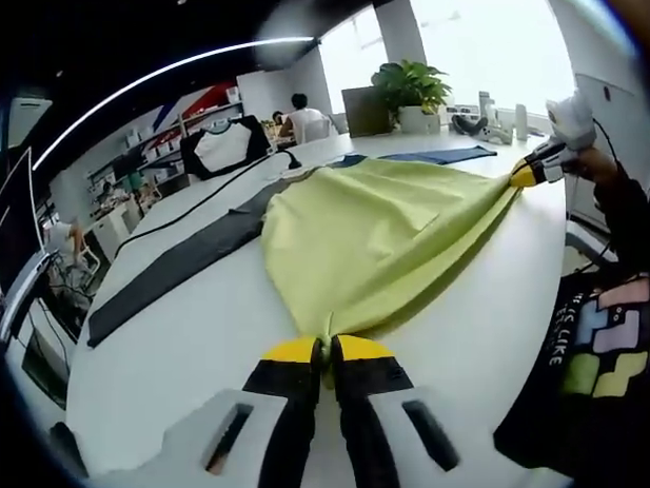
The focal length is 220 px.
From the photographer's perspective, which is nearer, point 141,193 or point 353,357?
point 353,357

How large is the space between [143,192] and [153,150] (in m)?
1.327

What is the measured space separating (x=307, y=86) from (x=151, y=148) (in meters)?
3.831

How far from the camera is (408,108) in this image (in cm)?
79.2

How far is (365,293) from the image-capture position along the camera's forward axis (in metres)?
0.141

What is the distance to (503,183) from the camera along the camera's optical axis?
22.9 cm

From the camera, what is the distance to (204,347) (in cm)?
13.7

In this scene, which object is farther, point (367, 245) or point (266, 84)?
point (266, 84)

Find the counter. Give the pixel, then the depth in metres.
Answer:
[195, 335], 0.147 metres

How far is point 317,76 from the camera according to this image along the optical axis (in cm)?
359.1

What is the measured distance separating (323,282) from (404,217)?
108 mm

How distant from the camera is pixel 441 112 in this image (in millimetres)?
784

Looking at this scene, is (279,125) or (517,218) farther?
(279,125)

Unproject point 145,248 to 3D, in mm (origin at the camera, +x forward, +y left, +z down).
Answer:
(346, 369, 12)

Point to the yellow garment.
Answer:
(379,240)

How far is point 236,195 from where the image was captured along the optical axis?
0.477 m

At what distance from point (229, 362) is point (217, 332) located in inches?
1.27

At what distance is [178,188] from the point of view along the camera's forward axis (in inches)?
158.44

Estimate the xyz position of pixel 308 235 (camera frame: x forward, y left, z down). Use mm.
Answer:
(223, 17, -9)
